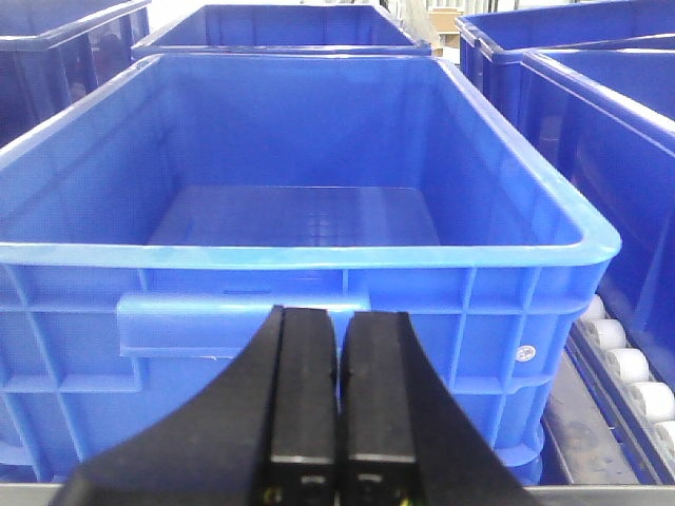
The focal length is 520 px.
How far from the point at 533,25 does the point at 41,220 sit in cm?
91.3

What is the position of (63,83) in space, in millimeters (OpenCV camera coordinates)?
(-320, -180, 639)

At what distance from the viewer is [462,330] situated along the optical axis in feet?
0.785

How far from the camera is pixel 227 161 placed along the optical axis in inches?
24.90

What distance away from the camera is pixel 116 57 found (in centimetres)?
80.2

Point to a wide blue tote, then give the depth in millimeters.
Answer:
(307,265), 215 millimeters

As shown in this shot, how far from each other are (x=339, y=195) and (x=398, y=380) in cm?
54.6

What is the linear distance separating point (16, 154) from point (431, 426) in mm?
307

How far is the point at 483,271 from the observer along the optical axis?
8.80 inches

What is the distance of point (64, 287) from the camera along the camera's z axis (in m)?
0.225

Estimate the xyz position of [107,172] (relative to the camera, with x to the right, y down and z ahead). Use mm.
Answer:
(-178, -48, 425)

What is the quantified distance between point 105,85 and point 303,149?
241 mm

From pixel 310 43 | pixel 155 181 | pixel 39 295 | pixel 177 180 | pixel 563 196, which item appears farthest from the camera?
pixel 310 43

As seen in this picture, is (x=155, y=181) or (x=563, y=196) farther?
(x=155, y=181)

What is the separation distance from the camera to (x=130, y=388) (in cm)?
24.9

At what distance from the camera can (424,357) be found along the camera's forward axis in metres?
0.102

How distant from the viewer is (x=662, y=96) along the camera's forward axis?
2.115 feet

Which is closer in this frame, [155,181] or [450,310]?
[450,310]
